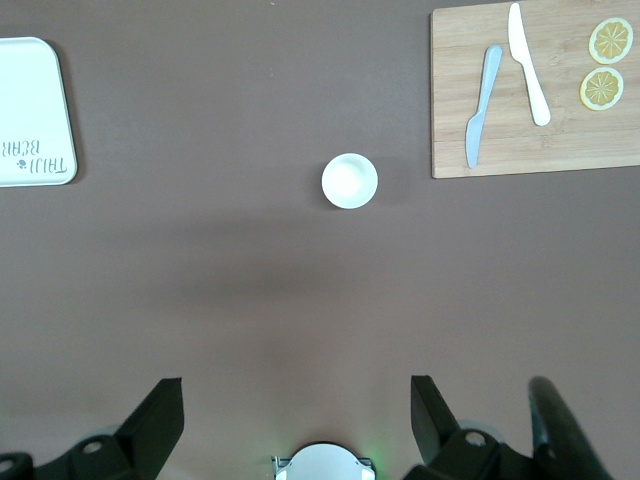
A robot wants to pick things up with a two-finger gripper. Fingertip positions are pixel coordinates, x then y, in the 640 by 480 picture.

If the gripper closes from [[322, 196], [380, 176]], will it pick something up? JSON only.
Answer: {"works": true}

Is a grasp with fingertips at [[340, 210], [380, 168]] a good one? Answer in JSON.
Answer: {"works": true}

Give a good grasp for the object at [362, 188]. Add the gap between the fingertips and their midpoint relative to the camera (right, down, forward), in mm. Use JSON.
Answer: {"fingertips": [[321, 192], [376, 165]], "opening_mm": 90, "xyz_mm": [40, -93, 579]}

